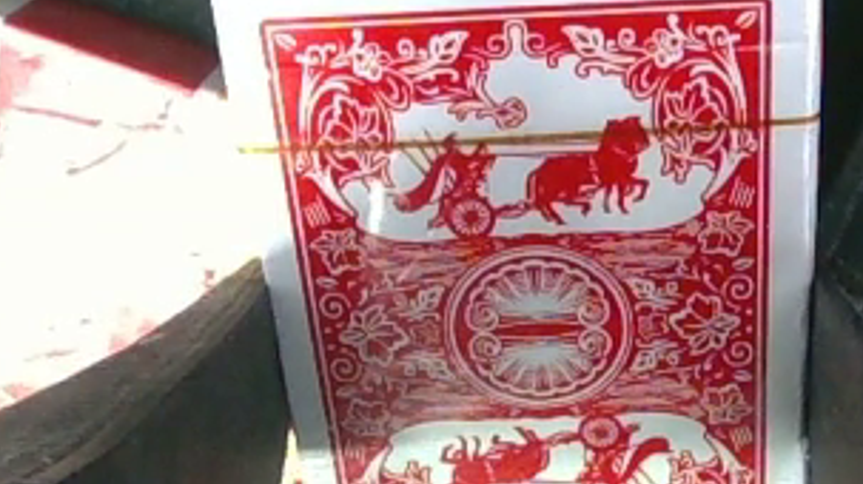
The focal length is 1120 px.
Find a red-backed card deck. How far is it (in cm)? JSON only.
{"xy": [531, 138], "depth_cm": 12.2}
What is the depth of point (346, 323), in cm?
13.1
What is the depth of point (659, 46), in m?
0.118
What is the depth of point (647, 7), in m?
0.117
